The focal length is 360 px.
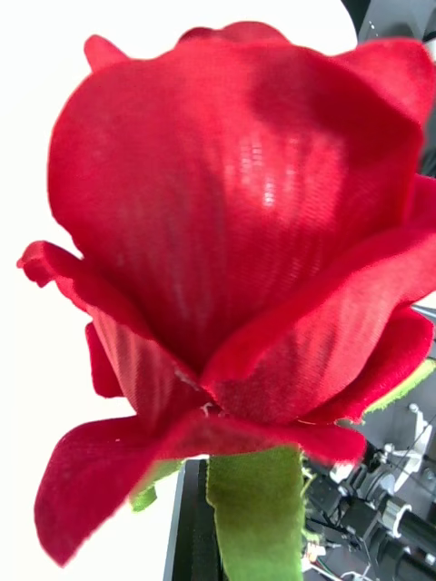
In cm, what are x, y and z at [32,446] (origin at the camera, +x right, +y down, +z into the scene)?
(-11.2, 9.6, 21.9)

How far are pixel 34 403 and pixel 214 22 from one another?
0.283m

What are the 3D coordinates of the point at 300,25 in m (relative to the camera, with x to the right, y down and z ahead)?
(0.074, -0.228, 0.302)

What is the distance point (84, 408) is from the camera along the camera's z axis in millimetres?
234

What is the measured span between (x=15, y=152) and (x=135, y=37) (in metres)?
0.106

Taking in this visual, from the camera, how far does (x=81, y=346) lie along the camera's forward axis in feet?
0.734

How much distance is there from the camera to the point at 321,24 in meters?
0.317

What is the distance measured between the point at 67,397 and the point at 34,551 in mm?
107

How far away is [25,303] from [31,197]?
0.196 ft

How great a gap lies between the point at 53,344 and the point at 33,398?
3.4cm

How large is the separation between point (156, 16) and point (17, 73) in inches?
3.89

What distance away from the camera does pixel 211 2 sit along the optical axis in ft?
0.805

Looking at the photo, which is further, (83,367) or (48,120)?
(83,367)

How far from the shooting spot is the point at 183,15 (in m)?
0.235

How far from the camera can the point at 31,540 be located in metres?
0.230

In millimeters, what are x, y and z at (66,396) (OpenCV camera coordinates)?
(-93, 66, 225)

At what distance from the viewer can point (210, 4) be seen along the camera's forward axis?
0.245 meters

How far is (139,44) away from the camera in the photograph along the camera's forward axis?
0.221 metres

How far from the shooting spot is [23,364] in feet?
0.678
